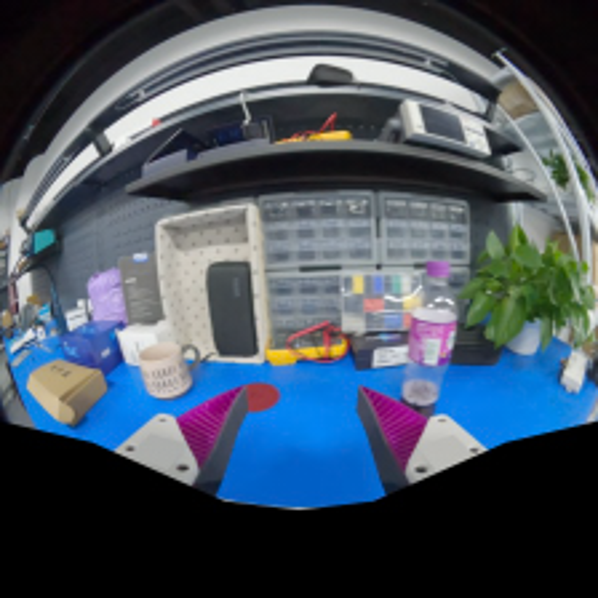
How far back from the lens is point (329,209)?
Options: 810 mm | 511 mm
511 mm
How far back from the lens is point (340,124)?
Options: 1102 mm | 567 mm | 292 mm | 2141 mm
567 mm
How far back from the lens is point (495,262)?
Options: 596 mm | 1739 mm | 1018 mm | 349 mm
349 mm
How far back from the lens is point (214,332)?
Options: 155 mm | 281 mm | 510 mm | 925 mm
510 mm
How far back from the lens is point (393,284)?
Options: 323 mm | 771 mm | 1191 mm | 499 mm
499 mm
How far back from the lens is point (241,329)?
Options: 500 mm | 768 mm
500 mm
